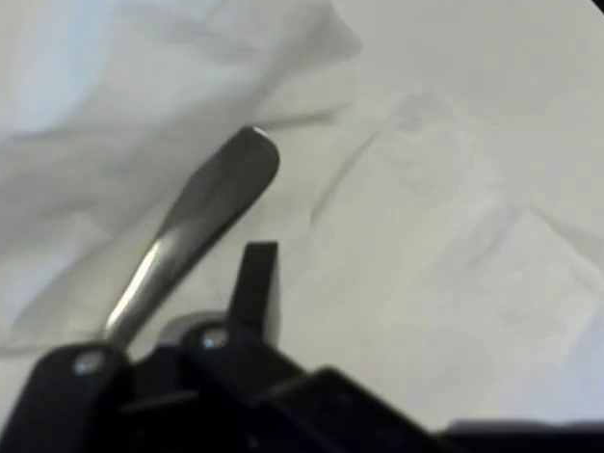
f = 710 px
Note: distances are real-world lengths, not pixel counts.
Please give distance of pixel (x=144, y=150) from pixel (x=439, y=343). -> Around 12.0 centimetres
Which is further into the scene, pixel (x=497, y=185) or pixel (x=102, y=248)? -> Pixel (x=497, y=185)
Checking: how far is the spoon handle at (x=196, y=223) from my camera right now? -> Around 18.9 centimetres
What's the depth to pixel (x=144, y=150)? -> Around 14.5 centimetres
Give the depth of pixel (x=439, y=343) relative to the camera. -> Around 22.3 centimetres
